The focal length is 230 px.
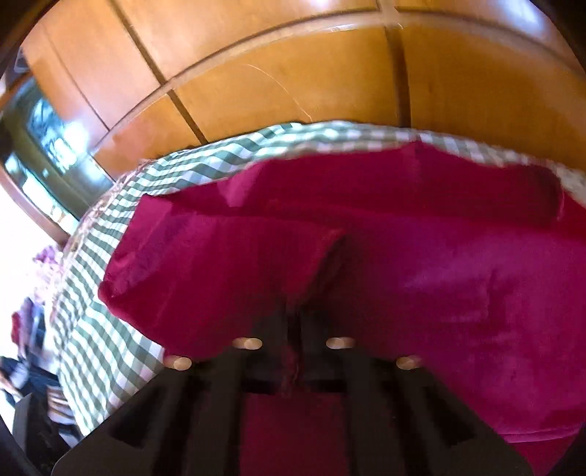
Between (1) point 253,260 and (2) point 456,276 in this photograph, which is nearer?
(2) point 456,276

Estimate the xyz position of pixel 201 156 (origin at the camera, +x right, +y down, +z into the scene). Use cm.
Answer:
(-15.6, -15.1, 34.7)

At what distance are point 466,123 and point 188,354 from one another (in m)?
0.384

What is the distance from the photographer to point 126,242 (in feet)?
0.706

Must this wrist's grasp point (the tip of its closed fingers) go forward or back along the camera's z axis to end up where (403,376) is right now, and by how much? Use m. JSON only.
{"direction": "back", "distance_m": 0.072}

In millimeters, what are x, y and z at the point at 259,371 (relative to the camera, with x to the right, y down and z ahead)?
(-11, 42, 66)

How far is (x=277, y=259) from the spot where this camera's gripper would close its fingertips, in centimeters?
3.4

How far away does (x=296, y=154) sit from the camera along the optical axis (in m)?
0.251

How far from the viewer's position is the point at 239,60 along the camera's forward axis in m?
0.244

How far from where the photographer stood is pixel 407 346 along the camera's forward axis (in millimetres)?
105

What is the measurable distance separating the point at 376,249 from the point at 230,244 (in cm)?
10.4

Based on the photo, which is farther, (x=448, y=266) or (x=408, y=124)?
(x=408, y=124)

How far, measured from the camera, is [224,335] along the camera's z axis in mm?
132

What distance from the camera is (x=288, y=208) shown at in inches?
7.10

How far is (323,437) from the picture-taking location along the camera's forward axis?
0.088 meters

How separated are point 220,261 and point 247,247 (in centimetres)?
2.5

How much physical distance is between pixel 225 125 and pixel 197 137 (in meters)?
0.096

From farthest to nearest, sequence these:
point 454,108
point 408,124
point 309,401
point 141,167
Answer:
point 141,167 > point 408,124 > point 454,108 > point 309,401

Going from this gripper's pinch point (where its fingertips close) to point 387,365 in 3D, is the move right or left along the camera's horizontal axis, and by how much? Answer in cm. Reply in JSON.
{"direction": "right", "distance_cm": 3.2}

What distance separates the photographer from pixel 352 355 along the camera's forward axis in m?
0.069

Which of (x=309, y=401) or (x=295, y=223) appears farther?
(x=295, y=223)

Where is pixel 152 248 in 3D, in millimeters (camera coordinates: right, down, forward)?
(-136, 4, 192)

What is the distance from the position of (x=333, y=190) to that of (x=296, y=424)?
6.68 inches

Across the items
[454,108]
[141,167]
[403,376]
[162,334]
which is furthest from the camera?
[141,167]

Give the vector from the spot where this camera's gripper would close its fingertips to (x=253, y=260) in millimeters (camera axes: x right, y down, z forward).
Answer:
(-27, -26, 24)

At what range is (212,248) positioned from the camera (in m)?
0.172

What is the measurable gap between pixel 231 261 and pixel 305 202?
7.4cm
